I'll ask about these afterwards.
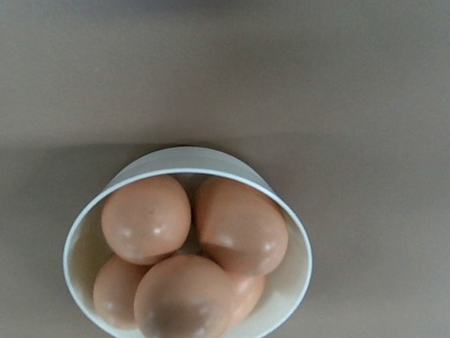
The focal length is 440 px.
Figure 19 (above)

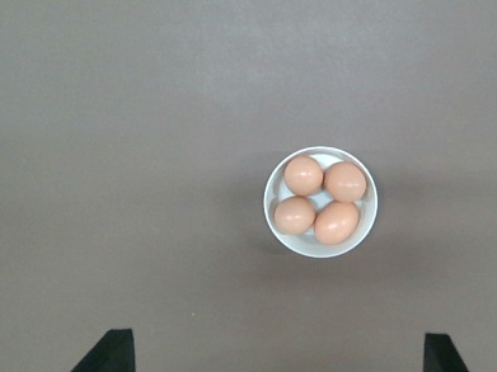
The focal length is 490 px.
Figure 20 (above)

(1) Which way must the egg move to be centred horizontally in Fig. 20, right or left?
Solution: Left.
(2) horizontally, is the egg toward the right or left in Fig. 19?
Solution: Left.
